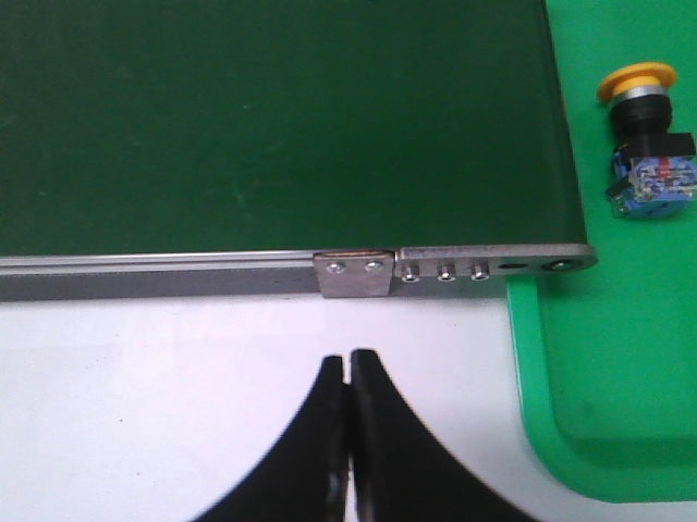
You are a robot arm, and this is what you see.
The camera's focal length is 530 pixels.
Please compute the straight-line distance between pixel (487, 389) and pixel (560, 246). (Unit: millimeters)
About 87 millimeters.

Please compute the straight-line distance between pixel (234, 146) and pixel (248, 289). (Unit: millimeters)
About 75 millimeters.

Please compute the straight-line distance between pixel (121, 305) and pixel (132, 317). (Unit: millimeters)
About 9 millimeters.

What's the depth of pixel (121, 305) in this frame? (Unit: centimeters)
The camera is 28.1 centimeters from pixel (121, 305).

